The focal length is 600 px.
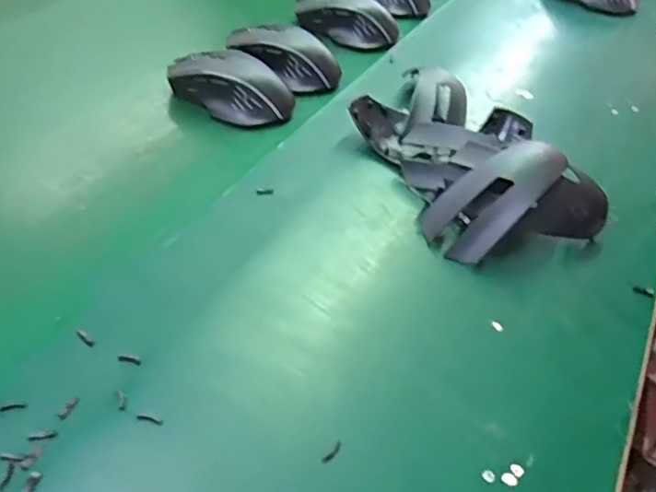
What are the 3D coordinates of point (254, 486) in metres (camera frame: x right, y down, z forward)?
(-0.035, 0.116, 0.284)

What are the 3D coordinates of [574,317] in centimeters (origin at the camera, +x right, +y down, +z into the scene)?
(15.8, 4.6, 39.4)

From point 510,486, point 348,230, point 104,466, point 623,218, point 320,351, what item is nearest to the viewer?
point 104,466

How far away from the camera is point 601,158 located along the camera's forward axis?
547 mm

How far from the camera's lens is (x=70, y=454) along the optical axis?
284 millimetres

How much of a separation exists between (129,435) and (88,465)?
0.023 m

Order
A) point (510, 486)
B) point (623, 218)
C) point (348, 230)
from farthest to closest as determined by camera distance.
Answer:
point (623, 218)
point (348, 230)
point (510, 486)

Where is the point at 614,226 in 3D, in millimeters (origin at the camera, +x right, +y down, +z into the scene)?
(222, -16, 480)

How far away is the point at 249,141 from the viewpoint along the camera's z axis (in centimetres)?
52.4

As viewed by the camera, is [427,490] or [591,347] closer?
[427,490]

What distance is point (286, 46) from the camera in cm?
55.1

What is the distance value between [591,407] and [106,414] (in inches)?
10.53

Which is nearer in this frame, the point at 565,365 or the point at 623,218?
the point at 565,365

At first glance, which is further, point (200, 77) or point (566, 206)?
point (200, 77)

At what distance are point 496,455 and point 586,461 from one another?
50mm

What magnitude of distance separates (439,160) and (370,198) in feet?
0.196

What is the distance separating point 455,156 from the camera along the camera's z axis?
0.454 m

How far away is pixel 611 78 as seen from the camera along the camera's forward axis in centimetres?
64.6

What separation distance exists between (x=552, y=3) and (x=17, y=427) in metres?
0.782

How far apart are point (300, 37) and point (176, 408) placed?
385 mm

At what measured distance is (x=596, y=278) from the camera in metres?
0.428

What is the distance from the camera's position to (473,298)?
0.398 m

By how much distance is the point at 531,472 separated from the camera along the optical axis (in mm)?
317
